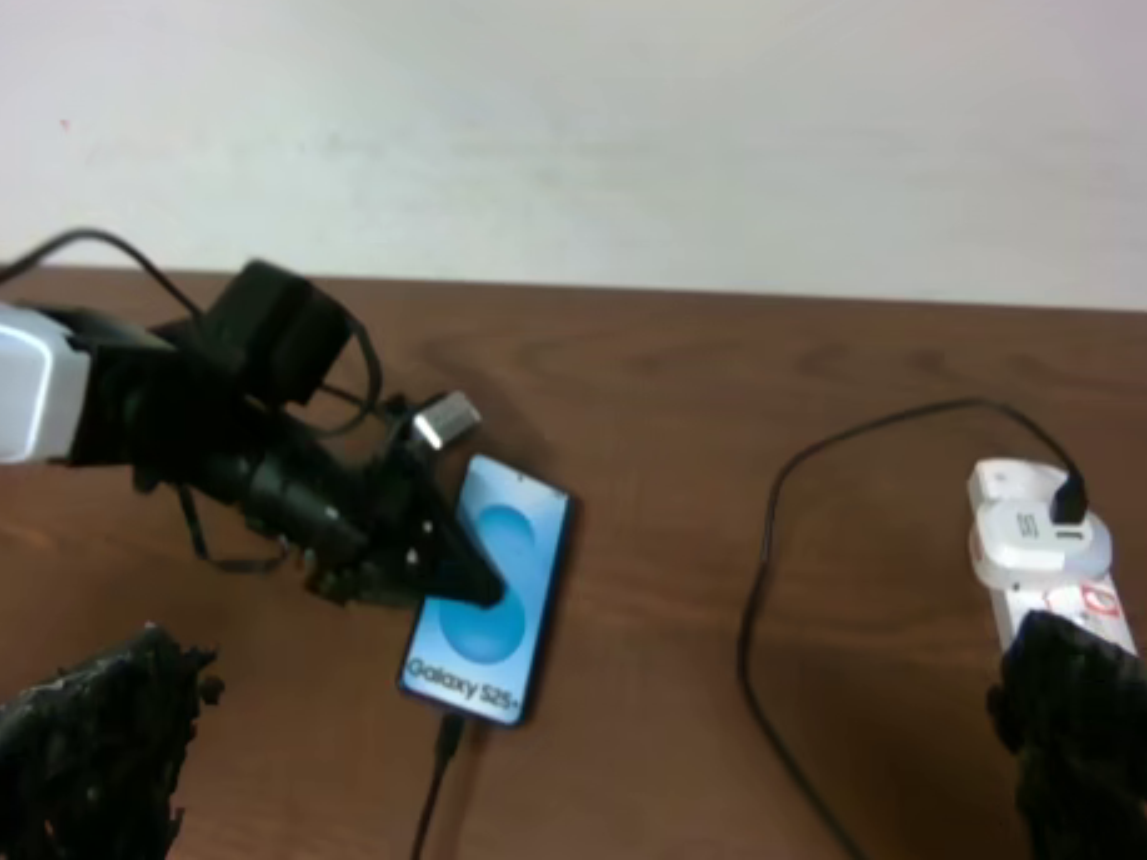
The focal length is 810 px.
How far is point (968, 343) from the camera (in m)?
0.662
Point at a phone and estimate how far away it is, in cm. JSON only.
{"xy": [476, 643], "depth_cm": 46.4}
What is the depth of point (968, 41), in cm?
55.9
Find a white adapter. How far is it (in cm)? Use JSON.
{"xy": [1043, 561], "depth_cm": 44.9}
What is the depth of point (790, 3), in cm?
56.3
